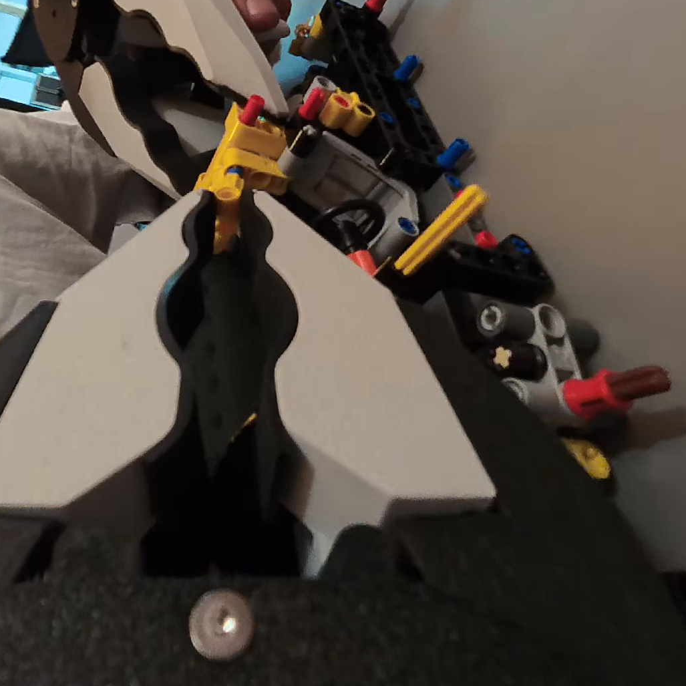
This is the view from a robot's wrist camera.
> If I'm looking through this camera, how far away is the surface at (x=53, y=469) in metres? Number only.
0.065
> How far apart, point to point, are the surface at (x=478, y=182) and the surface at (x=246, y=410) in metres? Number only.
0.147
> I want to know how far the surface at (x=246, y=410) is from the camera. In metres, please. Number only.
0.252
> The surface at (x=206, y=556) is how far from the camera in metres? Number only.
0.224
